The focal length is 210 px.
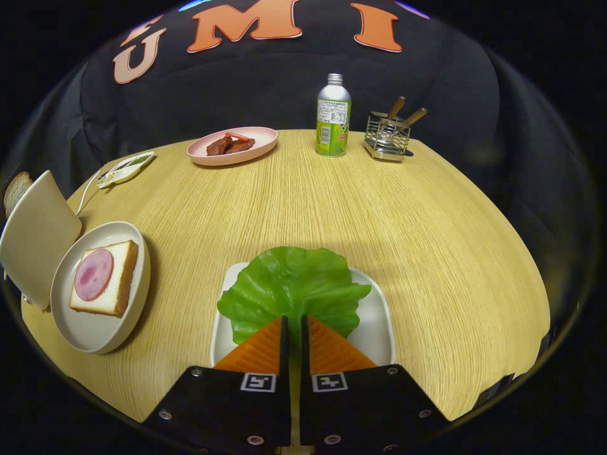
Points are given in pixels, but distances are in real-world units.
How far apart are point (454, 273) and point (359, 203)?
16.8 cm

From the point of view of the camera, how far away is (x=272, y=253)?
161 millimetres

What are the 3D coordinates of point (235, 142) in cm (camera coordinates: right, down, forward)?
(-15.0, -22.1, 41.2)

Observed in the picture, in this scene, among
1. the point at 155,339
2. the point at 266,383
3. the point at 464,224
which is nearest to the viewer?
the point at 266,383

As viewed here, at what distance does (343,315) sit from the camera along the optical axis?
0.141m

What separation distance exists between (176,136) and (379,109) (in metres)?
0.745

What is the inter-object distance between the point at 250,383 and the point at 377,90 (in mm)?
753

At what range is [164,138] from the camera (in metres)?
0.623

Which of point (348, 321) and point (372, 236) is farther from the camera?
point (372, 236)

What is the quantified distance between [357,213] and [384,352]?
0.638ft

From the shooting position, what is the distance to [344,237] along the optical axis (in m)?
0.233

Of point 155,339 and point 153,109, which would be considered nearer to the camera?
point 155,339

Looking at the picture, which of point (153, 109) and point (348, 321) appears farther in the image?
point (153, 109)

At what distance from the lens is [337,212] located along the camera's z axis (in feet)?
0.886

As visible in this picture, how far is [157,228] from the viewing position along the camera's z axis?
242mm

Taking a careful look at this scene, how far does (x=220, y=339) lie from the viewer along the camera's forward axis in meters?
0.133

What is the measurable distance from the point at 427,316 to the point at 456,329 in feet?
0.135

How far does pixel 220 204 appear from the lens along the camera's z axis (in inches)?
11.12

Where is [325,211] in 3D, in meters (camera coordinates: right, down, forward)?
(0.029, -0.024, 0.270)

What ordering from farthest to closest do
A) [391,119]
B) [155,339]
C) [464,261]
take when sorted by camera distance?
1. [391,119]
2. [464,261]
3. [155,339]

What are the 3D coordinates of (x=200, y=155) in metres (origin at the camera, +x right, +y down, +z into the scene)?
(-0.236, -0.197, 0.414)

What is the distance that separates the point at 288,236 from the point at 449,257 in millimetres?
201

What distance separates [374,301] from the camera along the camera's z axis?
0.522 ft
